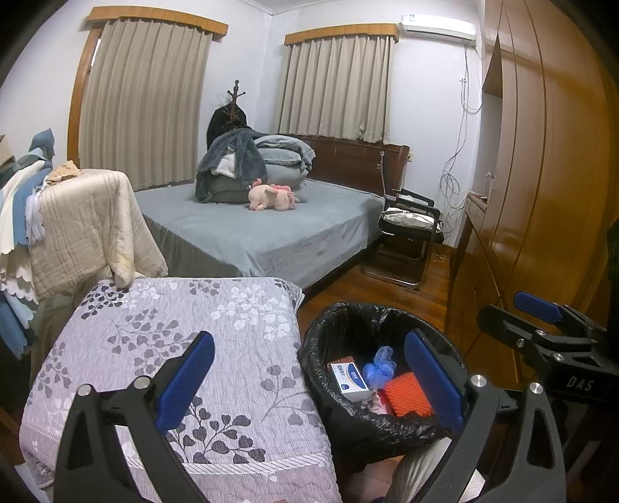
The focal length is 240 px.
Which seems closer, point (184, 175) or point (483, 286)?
point (483, 286)

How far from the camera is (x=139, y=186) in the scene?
6.580ft

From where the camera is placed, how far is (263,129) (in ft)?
9.73

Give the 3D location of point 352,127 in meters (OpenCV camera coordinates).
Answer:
(0.489, -1.530, 2.323)

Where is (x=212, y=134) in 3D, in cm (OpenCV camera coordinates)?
(-122.2, -163.4, 249.0)

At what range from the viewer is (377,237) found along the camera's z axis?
205.3 centimetres

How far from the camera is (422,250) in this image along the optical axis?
2.02 m

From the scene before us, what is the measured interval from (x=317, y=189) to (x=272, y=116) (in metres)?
1.61

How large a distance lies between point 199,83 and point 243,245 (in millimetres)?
2582

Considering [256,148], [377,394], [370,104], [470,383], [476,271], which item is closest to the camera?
[470,383]

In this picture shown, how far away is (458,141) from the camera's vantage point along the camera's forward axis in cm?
185.4

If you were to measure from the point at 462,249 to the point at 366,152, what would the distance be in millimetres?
1462

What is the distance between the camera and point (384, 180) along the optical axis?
1522 millimetres

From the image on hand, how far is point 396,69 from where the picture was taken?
73.36 inches

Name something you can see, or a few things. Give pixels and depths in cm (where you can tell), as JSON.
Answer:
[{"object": "quilted lilac bedspread", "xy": [174, 332], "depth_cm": 41.8}, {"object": "black metal-framed chair", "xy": [409, 232], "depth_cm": 152.9}, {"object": "cream quilt", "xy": [89, 224]}]

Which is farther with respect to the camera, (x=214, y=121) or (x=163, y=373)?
(x=214, y=121)

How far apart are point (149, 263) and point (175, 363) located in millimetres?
759

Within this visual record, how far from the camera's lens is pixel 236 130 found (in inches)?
58.71
